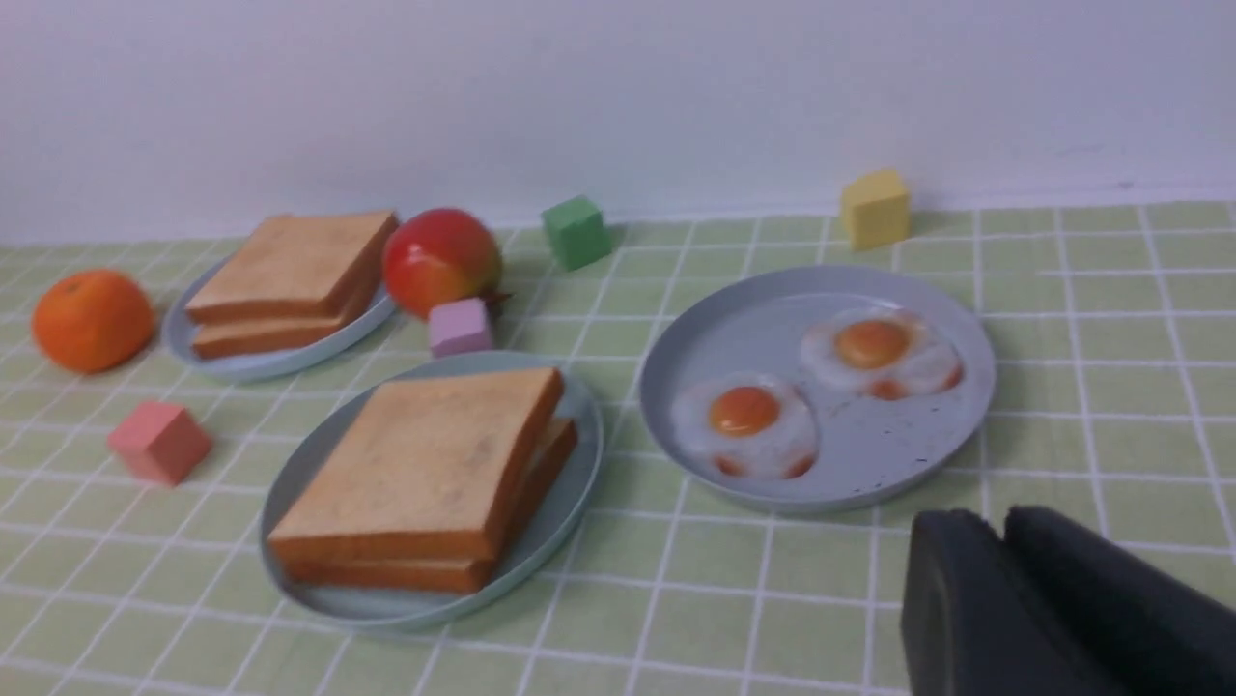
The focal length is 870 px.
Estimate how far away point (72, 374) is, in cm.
66.3
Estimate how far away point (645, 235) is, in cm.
64.6
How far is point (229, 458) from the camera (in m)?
0.547
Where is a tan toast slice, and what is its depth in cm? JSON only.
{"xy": [406, 499], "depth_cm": 41.5}
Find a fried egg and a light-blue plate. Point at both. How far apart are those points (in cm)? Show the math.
Fried egg: at (744, 421), depth ≈ 46.4 cm
Light-blue plate: at (367, 610), depth ≈ 42.7 cm
Offset across the image ≈ 20.8 cm
Depth offset = 46.4 − 42.7 = 3.7 cm
Distance = √(offset across the image² + depth offset²) = √(20.8² + 3.7²) = 21.1 cm
